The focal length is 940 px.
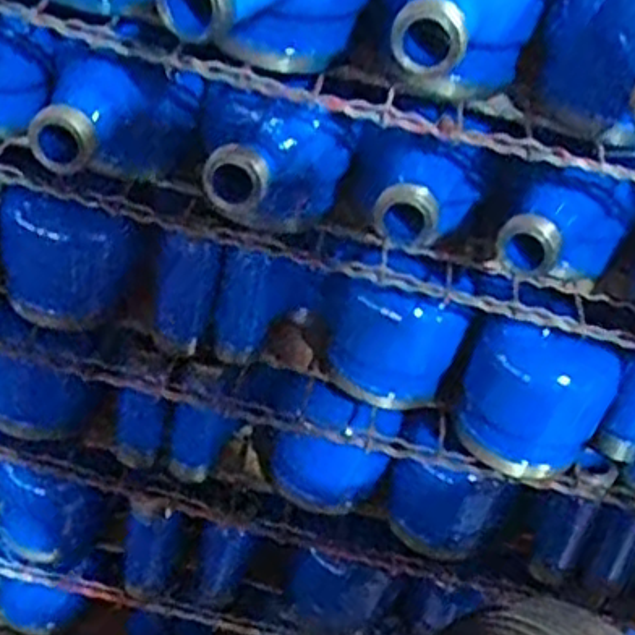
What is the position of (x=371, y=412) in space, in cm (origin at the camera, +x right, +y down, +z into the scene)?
(3.4, 6.0, 59.5)

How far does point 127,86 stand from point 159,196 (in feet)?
0.26

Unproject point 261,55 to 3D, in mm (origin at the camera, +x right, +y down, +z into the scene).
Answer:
(-27, -126, 457)

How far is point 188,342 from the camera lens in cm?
59.3

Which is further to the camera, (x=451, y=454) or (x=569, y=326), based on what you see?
(x=451, y=454)

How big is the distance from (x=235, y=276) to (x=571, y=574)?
0.30 meters

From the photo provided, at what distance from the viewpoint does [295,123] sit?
19.11 inches

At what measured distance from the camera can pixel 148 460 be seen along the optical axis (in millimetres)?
653

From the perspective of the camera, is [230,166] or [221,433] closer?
[230,166]

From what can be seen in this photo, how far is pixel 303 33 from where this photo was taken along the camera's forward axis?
45.5cm

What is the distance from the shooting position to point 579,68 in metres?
0.45

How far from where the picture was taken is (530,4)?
45.2 cm

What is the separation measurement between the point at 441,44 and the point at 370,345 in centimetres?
23.8

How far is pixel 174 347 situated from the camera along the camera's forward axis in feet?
1.95

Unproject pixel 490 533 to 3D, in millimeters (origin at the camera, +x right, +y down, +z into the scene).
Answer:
(115, 145, 626)

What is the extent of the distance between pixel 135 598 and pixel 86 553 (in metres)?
0.05

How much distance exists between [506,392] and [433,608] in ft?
0.64

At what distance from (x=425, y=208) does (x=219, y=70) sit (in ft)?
0.39

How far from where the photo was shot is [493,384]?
0.55 metres

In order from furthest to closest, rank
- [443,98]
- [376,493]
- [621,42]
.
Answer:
[376,493] > [443,98] > [621,42]

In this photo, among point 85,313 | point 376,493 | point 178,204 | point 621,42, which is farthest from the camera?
point 376,493

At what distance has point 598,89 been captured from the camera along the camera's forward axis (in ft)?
1.48
